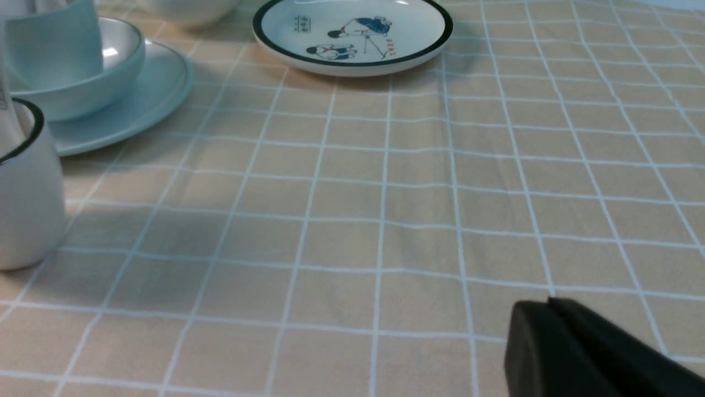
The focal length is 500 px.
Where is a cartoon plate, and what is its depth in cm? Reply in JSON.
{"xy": [353, 37], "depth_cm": 49.7}
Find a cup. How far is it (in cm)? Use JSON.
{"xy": [33, 213], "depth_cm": 25.9}
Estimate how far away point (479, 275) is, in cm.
28.6
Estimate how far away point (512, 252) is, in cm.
30.0
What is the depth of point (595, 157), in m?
0.37
